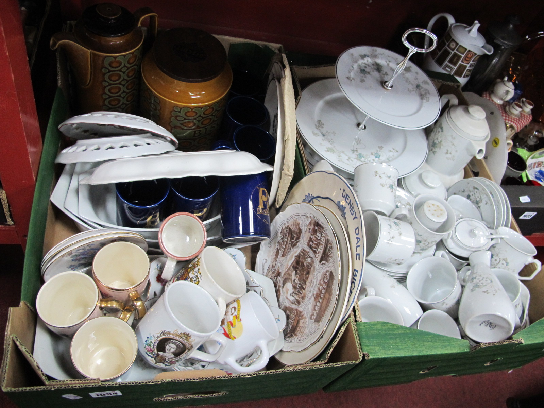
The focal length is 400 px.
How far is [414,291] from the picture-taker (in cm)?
87

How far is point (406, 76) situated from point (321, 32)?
1.20 ft

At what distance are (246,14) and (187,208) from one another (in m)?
0.63

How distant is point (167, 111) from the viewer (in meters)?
0.75

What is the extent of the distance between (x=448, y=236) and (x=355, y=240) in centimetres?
36

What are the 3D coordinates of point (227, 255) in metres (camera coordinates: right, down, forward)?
(-0.08, 0.09, 0.72)

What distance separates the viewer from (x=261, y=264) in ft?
2.82

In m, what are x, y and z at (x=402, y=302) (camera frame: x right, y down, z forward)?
(0.27, 0.20, 0.81)

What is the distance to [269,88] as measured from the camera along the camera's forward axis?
0.93 m

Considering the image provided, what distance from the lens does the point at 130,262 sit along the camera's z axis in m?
0.71

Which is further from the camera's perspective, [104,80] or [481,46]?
[481,46]

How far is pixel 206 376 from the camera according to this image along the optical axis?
60 cm

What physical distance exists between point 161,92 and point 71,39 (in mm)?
166

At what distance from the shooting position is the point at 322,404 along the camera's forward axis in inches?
38.3

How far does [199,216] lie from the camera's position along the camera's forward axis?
2.54 feet

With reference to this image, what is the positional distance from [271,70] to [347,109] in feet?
0.77

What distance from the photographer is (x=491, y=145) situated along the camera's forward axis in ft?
3.49

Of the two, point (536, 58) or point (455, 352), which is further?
point (536, 58)

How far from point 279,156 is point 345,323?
310 mm

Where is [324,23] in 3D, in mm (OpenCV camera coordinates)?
(151, -518, 1151)

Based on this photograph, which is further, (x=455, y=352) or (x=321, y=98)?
(x=321, y=98)

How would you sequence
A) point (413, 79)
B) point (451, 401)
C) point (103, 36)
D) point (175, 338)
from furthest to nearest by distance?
point (451, 401) → point (413, 79) → point (103, 36) → point (175, 338)

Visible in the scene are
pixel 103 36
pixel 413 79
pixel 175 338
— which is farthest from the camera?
pixel 413 79
